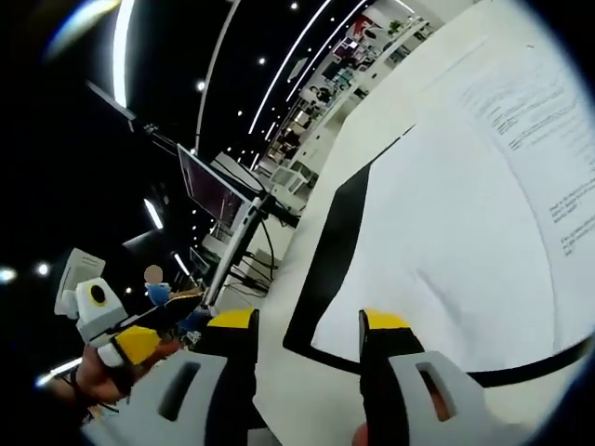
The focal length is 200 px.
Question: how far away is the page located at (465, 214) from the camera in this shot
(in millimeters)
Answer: 105mm

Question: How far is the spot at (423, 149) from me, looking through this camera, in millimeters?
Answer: 190mm

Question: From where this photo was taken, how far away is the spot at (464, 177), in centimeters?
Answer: 11.7cm

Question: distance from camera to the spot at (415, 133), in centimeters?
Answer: 22.5cm

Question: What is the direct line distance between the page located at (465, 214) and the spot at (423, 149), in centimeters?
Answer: 12.3cm

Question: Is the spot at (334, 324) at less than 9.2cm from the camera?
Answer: no

